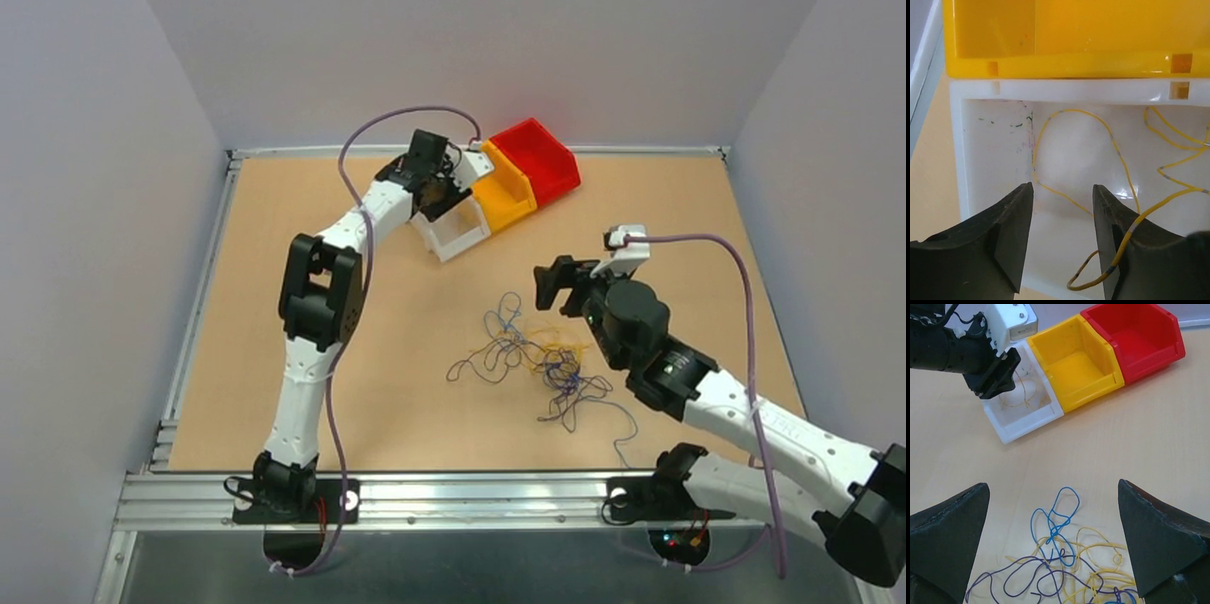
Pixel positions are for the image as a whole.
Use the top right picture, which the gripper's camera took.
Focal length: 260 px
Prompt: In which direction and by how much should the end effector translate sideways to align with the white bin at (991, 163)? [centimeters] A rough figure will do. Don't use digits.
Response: left five centimetres

